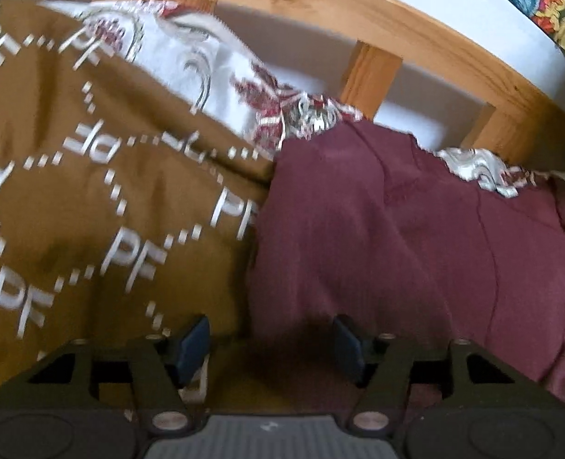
The range from the camera to the point at (14, 271) is one hundred twenty-two millimetres.
The picture puts the point at (132, 304) at a depth of one hundred fifty-seven millimetres.
The distance between the lens and the point at (372, 454) is forty-eight millimetres.
Looking through the camera, the point at (209, 279) is about one hundred eighty millimetres away.
The point at (251, 136) is at a depth of two hundred sixty-one millimetres.
In the comparison between the point at (26, 314) and the point at (127, 52), the closer to the camera is the point at (26, 314).
